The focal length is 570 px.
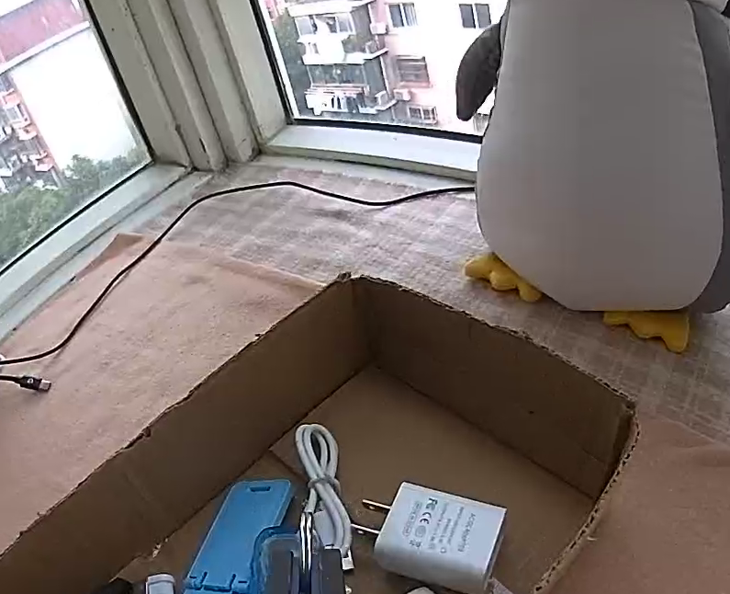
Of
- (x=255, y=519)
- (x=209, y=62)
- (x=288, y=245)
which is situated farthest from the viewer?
(x=209, y=62)

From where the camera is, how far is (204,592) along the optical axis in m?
0.216

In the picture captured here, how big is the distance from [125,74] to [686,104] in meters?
0.522

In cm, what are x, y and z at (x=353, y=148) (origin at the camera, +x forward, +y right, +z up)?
(54.8, -0.9, 14.7)

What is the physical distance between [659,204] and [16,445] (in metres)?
0.433

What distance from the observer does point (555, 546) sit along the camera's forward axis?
21.9 centimetres

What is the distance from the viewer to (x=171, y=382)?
35.1cm

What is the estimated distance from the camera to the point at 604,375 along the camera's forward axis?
0.982 ft

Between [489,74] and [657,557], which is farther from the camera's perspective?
[489,74]

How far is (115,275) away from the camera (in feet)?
1.573

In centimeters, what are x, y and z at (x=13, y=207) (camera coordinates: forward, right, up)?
(49.2, -34.7, 10.8)

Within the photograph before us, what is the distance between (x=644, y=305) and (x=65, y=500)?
0.326 m

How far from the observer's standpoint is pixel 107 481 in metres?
0.225

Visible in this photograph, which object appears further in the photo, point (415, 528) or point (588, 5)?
point (588, 5)

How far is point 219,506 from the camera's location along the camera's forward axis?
267 millimetres

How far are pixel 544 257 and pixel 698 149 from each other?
11.5 cm

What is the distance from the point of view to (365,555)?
231 millimetres
